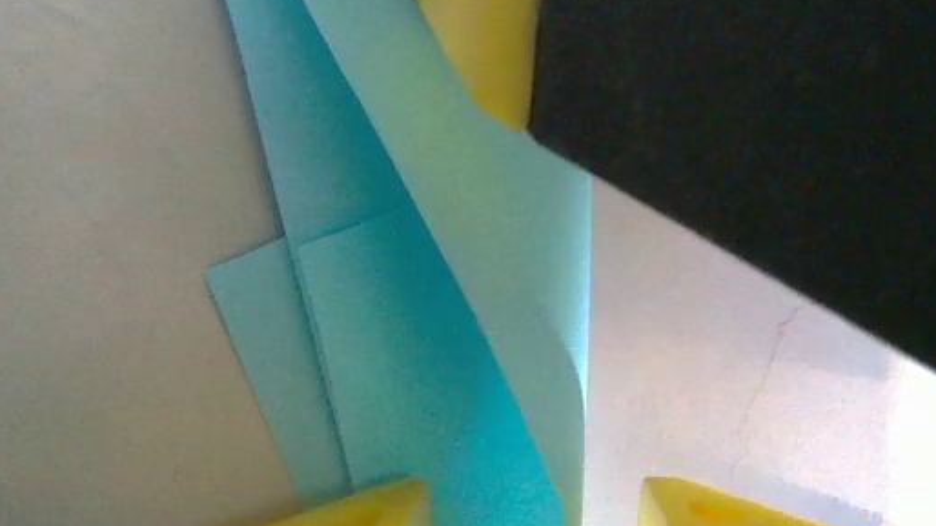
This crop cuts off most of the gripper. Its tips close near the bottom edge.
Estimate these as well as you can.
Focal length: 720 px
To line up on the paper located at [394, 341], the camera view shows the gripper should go up.
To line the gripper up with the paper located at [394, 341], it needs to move 2 cm to the left.
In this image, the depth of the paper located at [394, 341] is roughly 9 cm.
